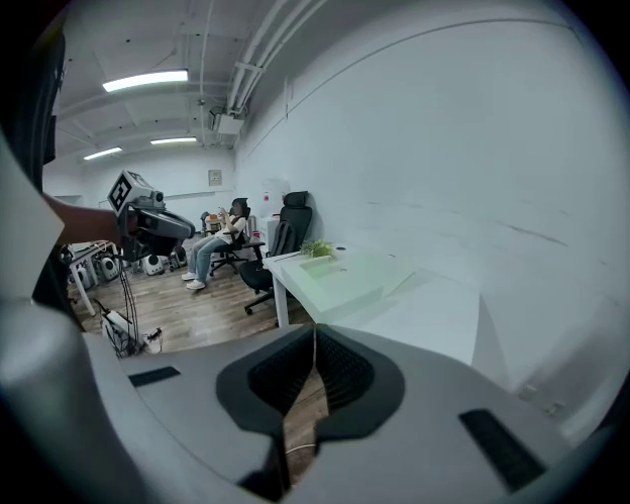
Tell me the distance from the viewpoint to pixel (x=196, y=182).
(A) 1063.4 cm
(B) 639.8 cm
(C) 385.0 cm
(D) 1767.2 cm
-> C
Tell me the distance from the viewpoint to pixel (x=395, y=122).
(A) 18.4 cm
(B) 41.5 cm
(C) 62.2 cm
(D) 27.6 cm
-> C
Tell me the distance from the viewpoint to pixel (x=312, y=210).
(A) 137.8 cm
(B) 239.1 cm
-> A
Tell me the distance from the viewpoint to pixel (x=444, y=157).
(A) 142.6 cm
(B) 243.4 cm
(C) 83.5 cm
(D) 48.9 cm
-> D
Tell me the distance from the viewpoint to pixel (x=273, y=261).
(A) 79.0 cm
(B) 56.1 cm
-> A
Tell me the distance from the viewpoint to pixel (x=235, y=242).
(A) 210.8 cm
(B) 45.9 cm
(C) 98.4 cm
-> A
